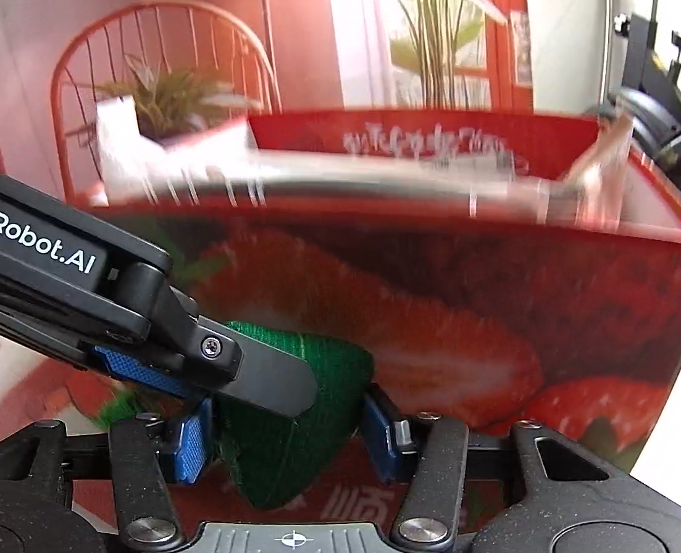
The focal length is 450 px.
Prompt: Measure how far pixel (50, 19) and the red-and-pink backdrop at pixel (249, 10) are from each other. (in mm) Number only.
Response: 354

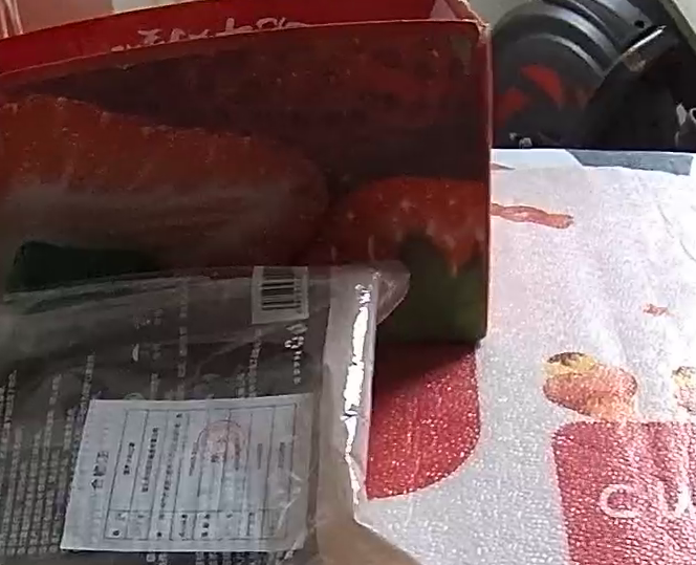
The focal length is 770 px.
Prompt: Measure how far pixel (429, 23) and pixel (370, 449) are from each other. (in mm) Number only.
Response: 148

